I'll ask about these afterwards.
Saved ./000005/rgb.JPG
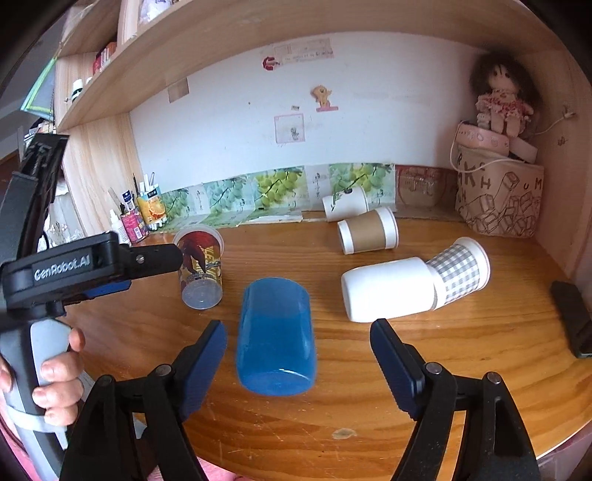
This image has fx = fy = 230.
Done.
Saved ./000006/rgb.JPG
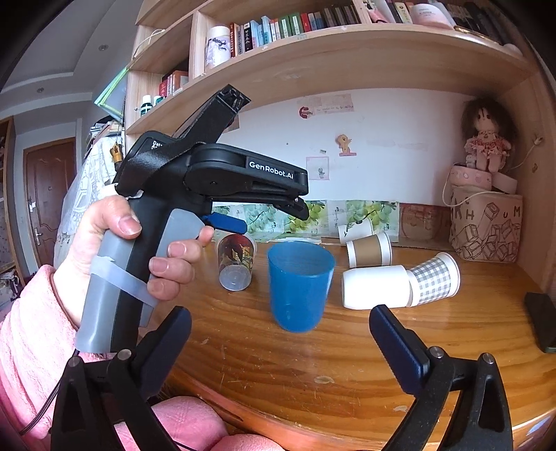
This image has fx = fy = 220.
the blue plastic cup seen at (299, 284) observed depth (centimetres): 20.7
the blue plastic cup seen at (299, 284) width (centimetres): 6.6
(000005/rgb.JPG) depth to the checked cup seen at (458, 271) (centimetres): 20.2
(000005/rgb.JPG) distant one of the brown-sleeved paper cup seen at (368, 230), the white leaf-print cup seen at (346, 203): white leaf-print cup
